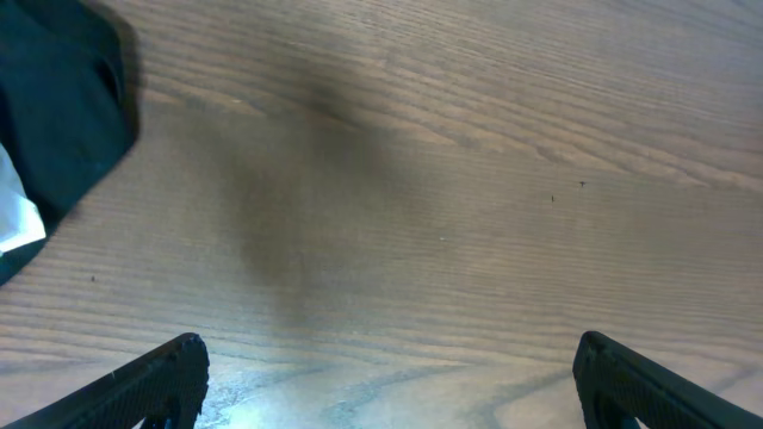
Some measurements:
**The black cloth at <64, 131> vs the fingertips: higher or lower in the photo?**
Higher.

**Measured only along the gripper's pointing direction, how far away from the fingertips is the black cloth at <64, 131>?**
Around 0.161 metres.

